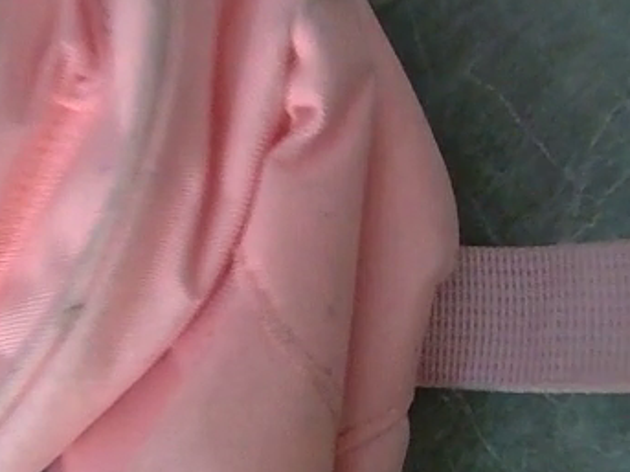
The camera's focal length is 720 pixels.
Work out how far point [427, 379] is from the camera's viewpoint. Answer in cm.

approx. 13.4 centimetres

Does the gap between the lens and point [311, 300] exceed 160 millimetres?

no

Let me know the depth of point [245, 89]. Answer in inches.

approx. 4.5 inches

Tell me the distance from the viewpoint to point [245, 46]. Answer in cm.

approx. 11.4 centimetres

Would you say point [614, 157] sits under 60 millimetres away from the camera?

no

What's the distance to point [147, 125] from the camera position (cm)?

approx. 10.8 centimetres

